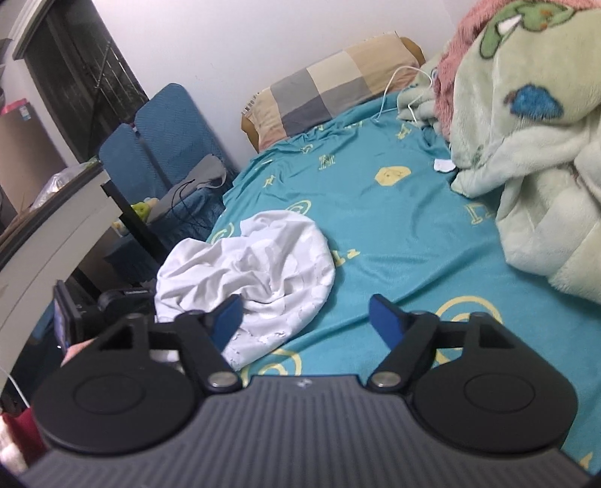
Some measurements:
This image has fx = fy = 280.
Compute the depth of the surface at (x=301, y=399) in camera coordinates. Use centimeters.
5.0

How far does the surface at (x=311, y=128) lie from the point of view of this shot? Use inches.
37.3

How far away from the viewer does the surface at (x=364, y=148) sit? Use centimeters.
63.9

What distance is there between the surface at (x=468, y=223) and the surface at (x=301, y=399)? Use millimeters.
347

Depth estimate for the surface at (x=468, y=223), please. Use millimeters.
320

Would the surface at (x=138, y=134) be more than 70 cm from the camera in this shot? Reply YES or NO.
YES

